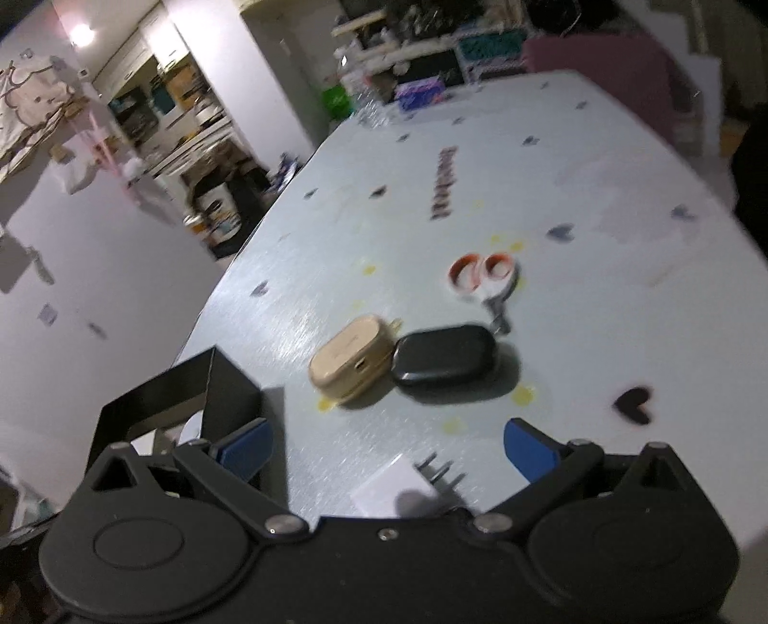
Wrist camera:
What's the real length of the beige case, longest dimension (centimetres)? 6.7
Compared to 10 cm, is the beige case wider? True or false? False
Say the depth of the beige case. In centimetres, please. 25.2
